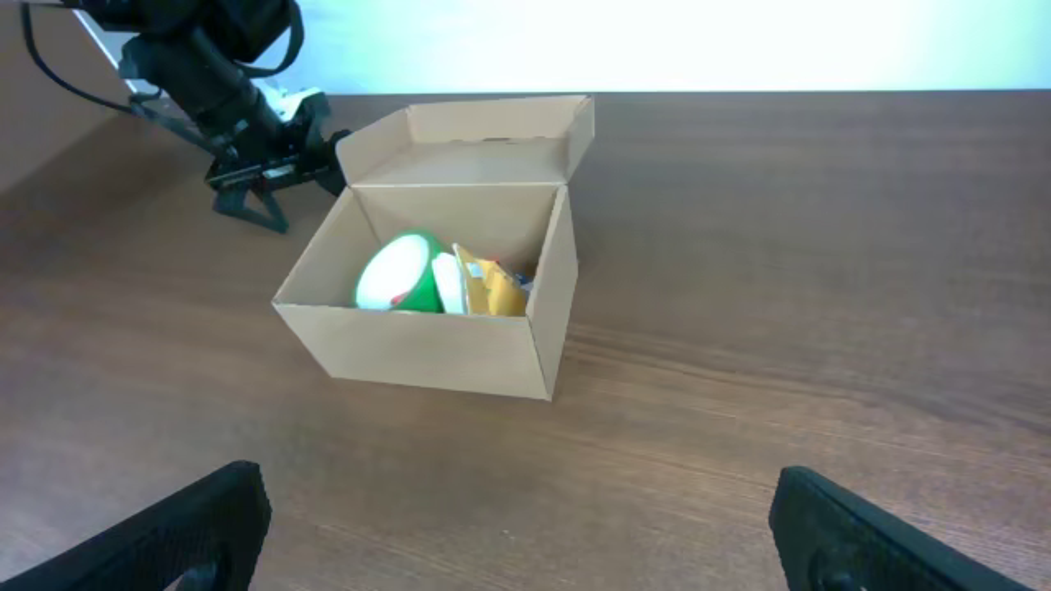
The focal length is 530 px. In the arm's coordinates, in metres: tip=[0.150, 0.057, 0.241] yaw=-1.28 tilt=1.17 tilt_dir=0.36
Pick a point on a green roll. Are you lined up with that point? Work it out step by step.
Green roll: pixel (396, 281)
Going straight down, the gripper lands: below the image
Offset right in the image ≈ -0.131 m
Offset up in the image ≈ 0.243 m
Image right, in the arm's axes = (cos(yaw), sin(yaw)) = (cos(-1.28), sin(-1.28)) = (0.287, -0.958)
Image up, in the arm's axes = (-sin(yaw), cos(yaw)) = (0.958, 0.287)
Move = offset right · image right + offset up · image up = -0.131 · (0.287, -0.958) + 0.243 · (0.958, 0.287) = (0.195, 0.195) m
Goal = tip + move = (0.150, 0.057) + (0.195, 0.195) = (0.345, 0.252) m
Length of the move = √(0.195² + 0.195²) = 0.276 m
Lined up (within 0.02 m)? 0.276 ≥ 0.02, so no
